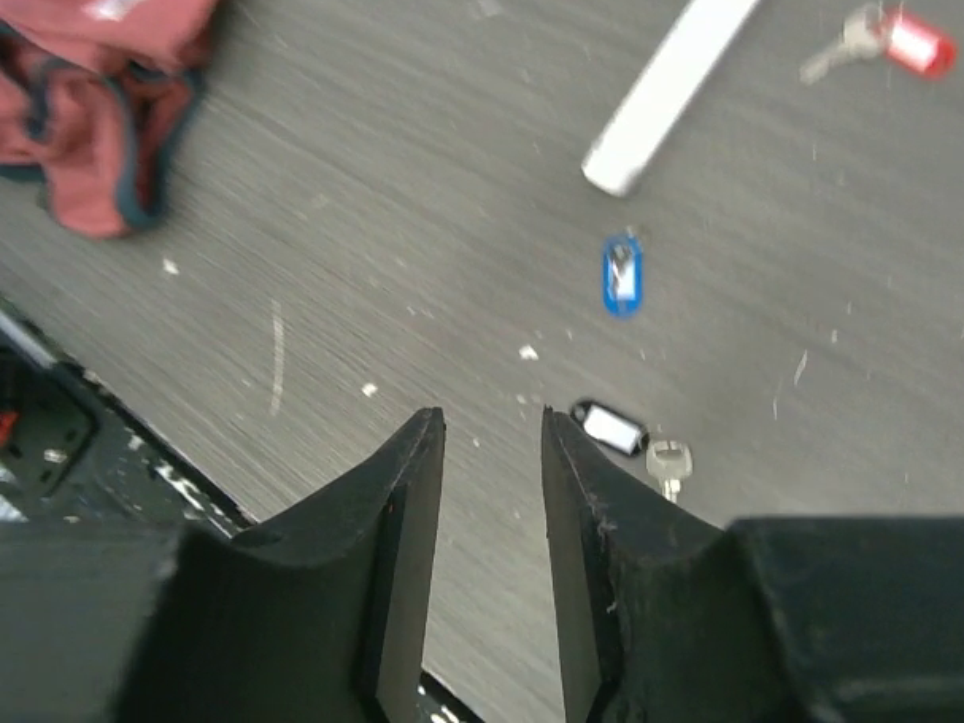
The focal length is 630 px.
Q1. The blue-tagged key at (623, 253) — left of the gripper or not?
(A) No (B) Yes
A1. (A) No

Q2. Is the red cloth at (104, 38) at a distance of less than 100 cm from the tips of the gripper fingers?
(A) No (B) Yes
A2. (B) Yes

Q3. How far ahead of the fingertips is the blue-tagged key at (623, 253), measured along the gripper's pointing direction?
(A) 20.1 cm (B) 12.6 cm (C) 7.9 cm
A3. (A) 20.1 cm

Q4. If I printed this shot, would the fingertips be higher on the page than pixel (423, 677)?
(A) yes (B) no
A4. (A) yes

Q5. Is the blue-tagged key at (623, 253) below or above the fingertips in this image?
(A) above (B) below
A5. (A) above

